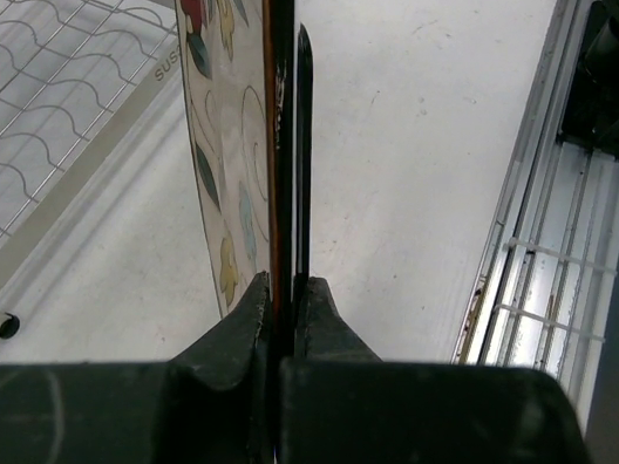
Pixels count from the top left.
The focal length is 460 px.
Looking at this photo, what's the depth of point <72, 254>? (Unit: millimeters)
458 mm
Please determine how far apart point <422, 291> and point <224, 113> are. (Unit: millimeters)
308 mm
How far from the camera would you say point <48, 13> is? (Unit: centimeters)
59.3 cm
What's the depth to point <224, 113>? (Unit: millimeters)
159 mm
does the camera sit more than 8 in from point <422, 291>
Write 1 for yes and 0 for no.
1
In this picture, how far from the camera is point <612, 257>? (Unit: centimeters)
42.0 cm
